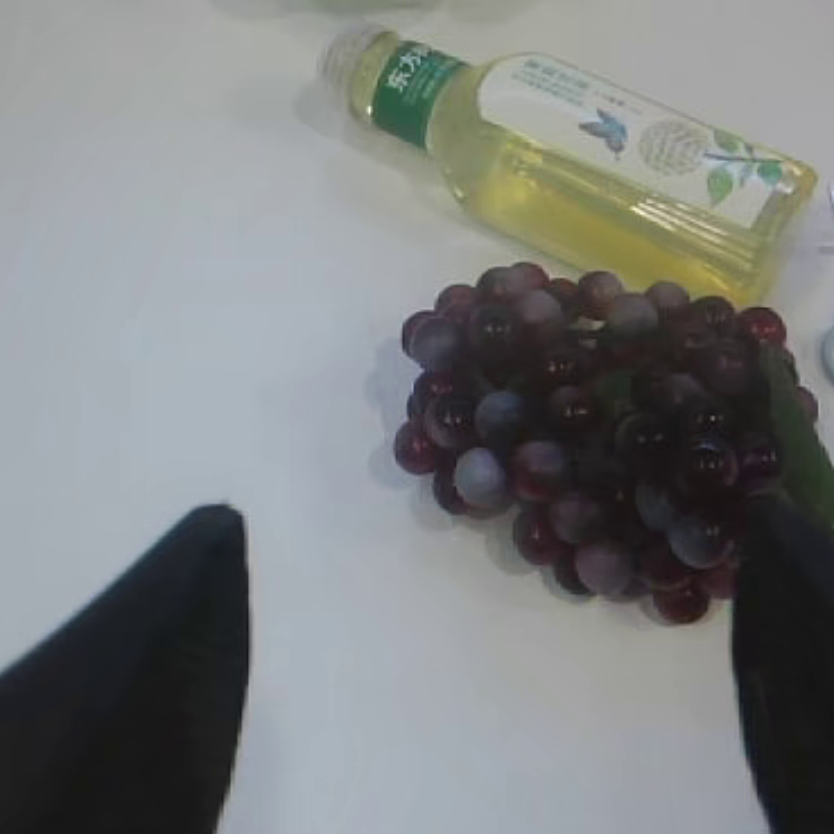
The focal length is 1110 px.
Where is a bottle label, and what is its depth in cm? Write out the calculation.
Position in the image: (584, 118)
Endpoints: (487, 76), (772, 196)
Size in the image = sqrt((772 - 487)^2 + (196 - 76)^2) = 309 px
True size: about 11.9 cm
Distance from the camera = focal length * true size / size in the image = 1110 * 11.9 / 309 = 42.7 cm
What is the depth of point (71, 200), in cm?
47.3
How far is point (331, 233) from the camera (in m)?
0.463
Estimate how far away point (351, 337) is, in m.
0.431
